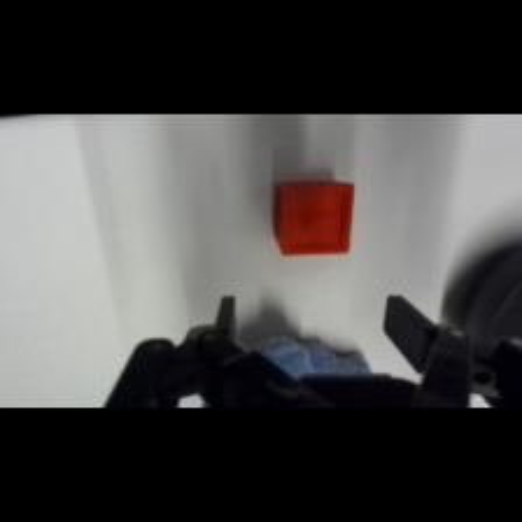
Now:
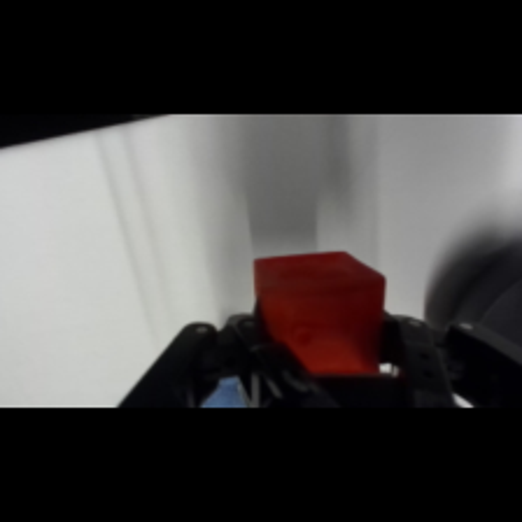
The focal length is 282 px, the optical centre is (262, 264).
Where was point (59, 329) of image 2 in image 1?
[96, 298]
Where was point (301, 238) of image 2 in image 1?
hidden
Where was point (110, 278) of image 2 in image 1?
[157, 249]
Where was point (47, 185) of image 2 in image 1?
[106, 152]
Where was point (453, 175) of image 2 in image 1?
[480, 177]
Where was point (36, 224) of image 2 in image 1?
[87, 191]
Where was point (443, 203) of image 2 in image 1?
[470, 201]
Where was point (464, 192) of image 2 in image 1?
[488, 192]
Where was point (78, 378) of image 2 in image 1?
[109, 349]
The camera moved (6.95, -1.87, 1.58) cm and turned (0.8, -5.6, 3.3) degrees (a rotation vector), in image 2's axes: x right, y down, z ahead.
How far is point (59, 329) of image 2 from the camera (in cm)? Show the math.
In image 1: (96, 298)
Lens distortion: small
Without the rotation = (96, 298) rotated by (-0.8, 5.6, -3.3) degrees = (133, 308)
Disparity in x = 133 − 59 = 74 px
Pixels from centre = 133 − 262 = -129 px
Depth = (focal length × move right − pixels from centre × move ahead) ÷ disparity = (282 × 6.95 − (-129) × 1.58) ÷ 74 = (1959.9 − (-203.82)) ÷ 74 = 2163.72 ÷ 74 = 29.2 cm
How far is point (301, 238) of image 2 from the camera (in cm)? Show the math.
In image 1: hidden, so can't triangulate
Estimated depth ≈ 24.7 cm
